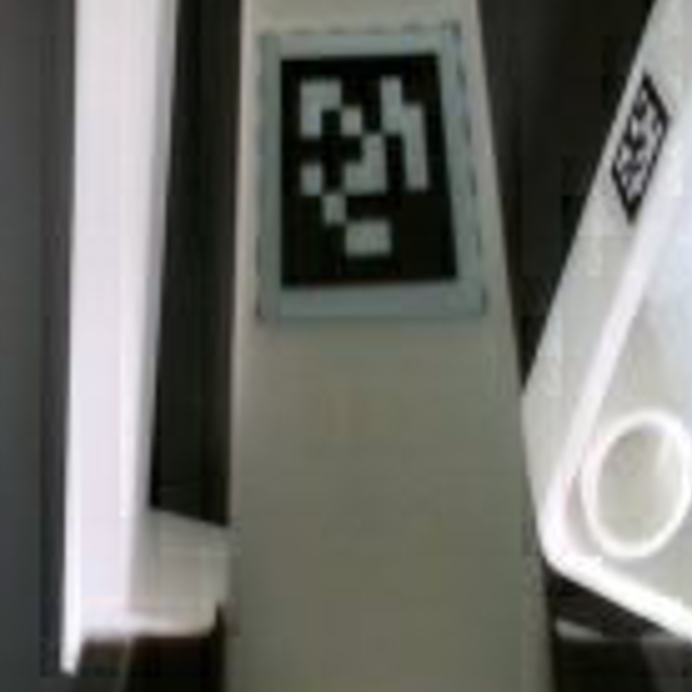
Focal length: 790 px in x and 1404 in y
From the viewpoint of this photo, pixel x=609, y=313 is 22.7 cm away.
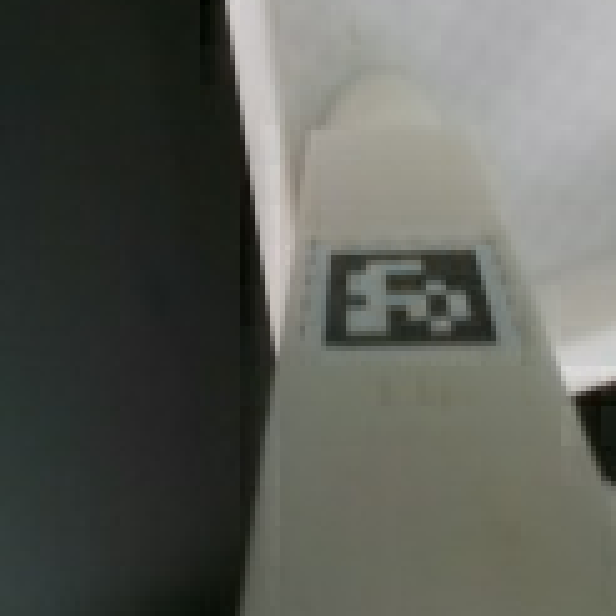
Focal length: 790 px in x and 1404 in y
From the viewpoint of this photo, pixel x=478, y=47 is 17.7 cm away.
